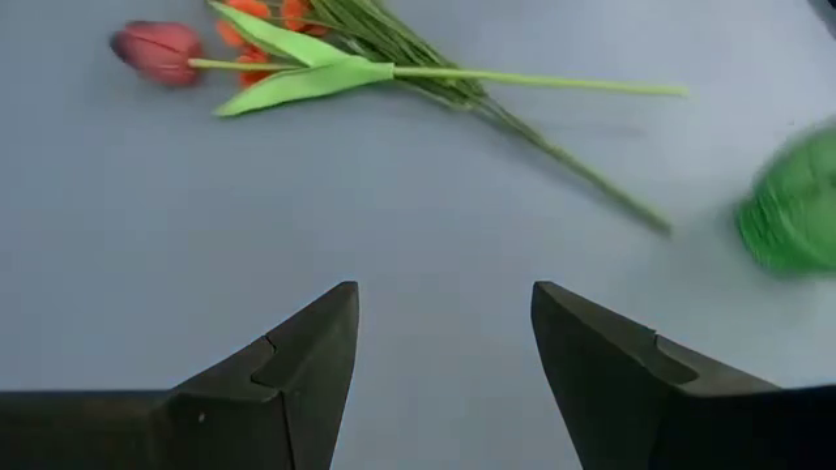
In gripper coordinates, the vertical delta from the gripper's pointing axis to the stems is 5.1 centimetres up.
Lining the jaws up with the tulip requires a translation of 15.2 centimetres left and 6.8 centimetres up.
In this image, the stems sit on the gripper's right.
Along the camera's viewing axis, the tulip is 22.8 centimetres out.
